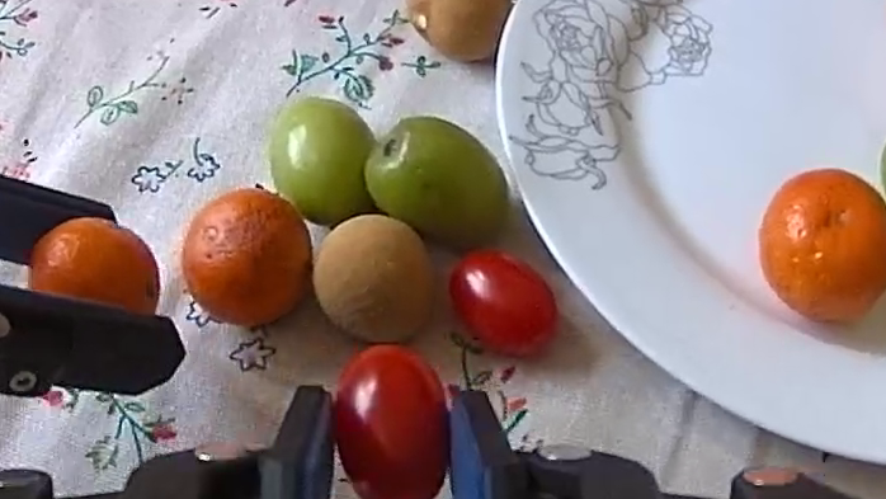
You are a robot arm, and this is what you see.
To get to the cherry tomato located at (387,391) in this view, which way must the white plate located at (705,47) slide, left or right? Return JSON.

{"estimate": "left"}

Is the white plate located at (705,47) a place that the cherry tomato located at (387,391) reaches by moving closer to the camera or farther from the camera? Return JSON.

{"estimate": "farther"}

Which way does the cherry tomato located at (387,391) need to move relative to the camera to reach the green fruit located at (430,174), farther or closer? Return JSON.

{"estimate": "farther"}

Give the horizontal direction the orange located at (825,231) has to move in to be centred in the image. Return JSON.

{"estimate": "left"}

